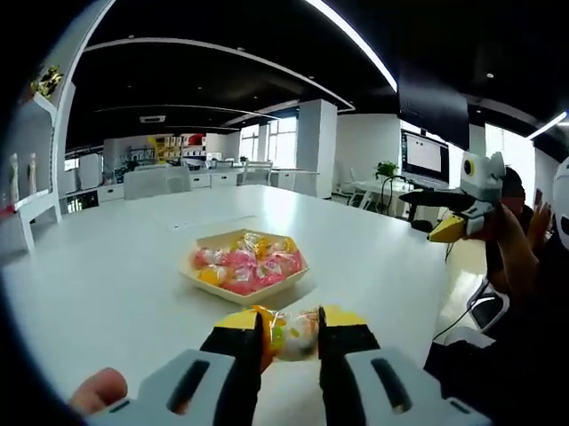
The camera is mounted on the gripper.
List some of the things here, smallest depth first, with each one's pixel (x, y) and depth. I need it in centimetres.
- black framed monitor: [425, 161]; 73.7 cm
- white chair: [138, 184]; 79.9 cm
- white cabinet: [196, 181]; 215.9 cm
- white cabinet: [226, 179]; 245.9 cm
- green potted plant: [388, 169]; 247.1 cm
- white chair: [258, 173]; 289.6 cm
- white cabinet: [284, 180]; 328.0 cm

